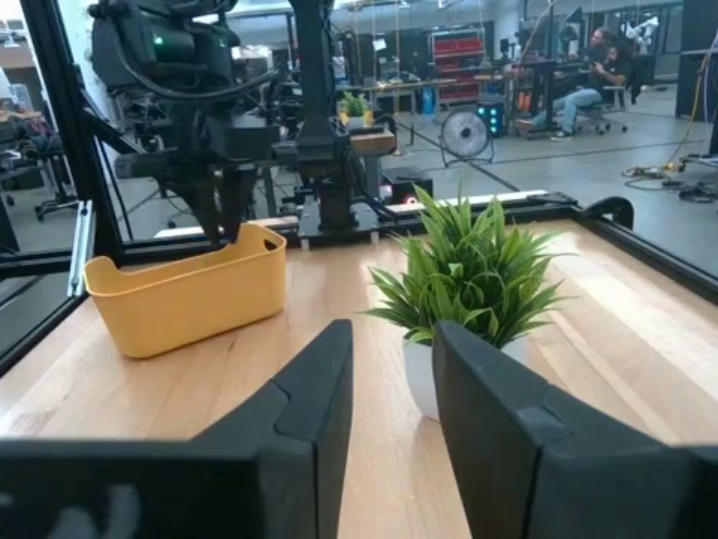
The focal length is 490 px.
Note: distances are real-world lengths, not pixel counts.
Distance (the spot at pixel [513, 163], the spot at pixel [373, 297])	3252mm
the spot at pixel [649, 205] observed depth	2694mm
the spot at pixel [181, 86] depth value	418mm
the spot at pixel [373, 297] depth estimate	540mm
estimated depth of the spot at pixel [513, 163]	3501mm
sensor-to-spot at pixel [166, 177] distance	443mm
